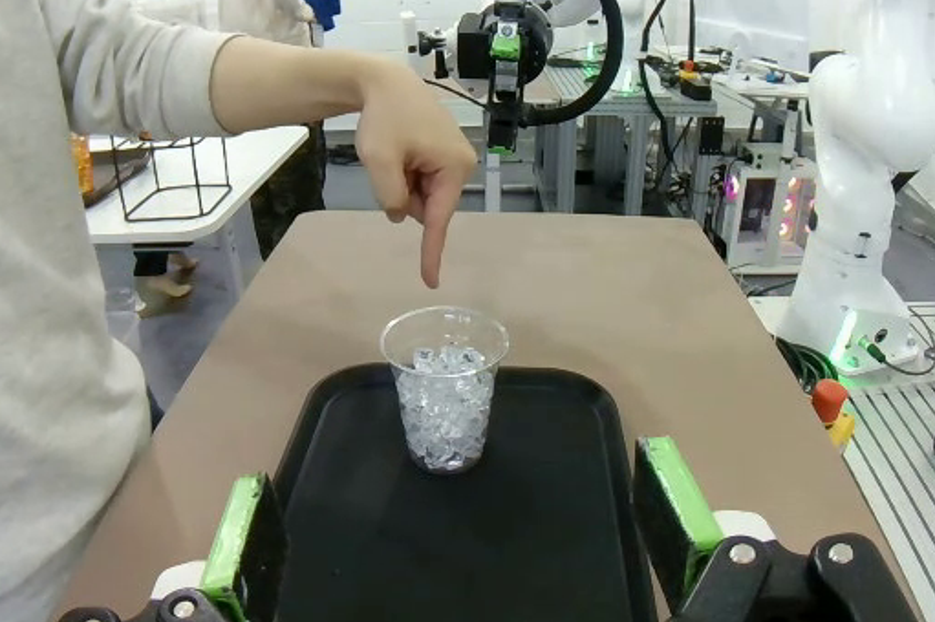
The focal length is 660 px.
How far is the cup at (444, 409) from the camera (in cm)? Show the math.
True size ≈ 12.8 cm
Opposite edges: (444, 306), (444, 472)
Size in the image = 472 − 306 = 166 px
Depth = focal length × true size / size in the image = 660 × 12.8 / 166 = 50.9 cm
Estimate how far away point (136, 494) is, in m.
0.459
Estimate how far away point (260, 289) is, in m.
0.751
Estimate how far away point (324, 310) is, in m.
0.712
